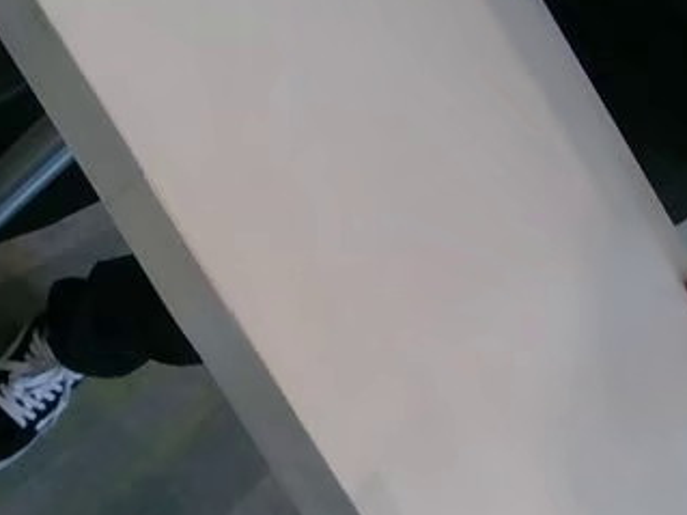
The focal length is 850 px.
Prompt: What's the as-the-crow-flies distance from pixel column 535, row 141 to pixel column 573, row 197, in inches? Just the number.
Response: 1.3

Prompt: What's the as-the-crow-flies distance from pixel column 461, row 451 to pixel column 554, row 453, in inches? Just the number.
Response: 2.3

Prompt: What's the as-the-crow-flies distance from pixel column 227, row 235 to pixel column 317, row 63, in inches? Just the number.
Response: 3.6

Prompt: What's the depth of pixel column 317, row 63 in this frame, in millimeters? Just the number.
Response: 267

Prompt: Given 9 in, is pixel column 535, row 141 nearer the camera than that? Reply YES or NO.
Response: NO

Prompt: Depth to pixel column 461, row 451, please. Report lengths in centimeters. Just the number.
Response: 23.2

